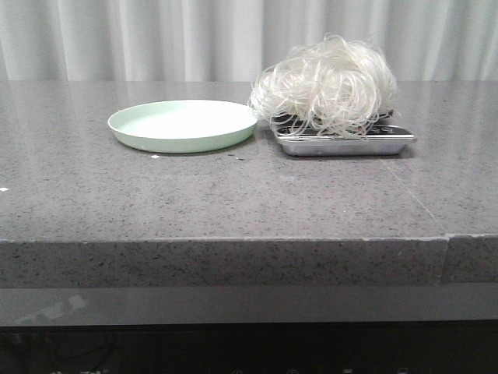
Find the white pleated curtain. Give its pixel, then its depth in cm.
(41, 40), 86.5 cm
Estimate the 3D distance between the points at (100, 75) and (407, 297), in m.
0.812
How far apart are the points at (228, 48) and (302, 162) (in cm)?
55.7
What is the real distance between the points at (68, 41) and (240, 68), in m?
0.368
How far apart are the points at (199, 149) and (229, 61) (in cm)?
52.5
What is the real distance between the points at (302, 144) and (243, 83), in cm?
50.8
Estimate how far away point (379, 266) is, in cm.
26.7
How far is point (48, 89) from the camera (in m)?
0.891
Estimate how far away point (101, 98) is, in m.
0.889
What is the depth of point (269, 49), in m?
0.889
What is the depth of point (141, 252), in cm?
26.2
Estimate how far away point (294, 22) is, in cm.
86.2
